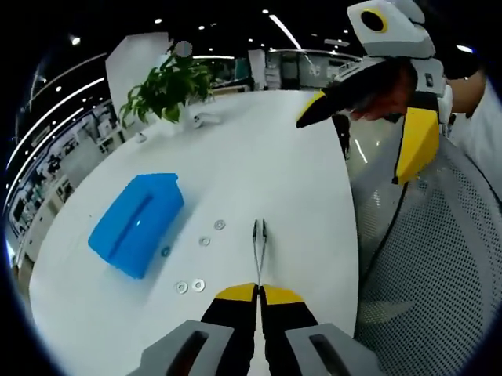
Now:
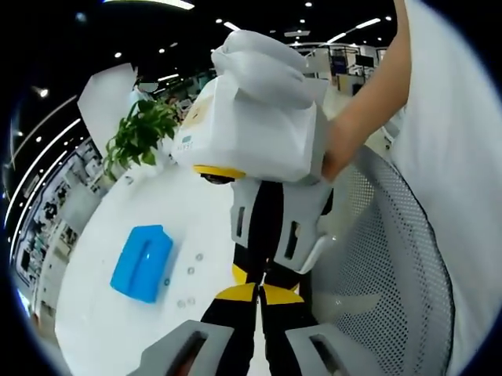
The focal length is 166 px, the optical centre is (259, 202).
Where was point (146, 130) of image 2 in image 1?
[178, 82]
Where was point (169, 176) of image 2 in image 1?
[190, 138]
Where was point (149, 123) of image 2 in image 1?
[184, 75]
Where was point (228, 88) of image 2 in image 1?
moved
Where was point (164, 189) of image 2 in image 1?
[182, 148]
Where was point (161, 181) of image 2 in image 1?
[179, 141]
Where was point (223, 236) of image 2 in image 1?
[256, 205]
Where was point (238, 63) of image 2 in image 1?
moved
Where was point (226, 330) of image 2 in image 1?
on the gripper
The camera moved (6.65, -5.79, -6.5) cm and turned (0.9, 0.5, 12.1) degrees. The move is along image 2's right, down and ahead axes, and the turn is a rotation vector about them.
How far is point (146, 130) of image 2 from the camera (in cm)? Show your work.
In image 1: (178, 82)
Lens distortion: too large to triangulate
Depth by eye ≈ 46.7 cm
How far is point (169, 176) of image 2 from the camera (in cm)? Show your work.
In image 1: (190, 138)
Lens distortion: too large to triangulate
Depth by eye ≈ 57.0 cm
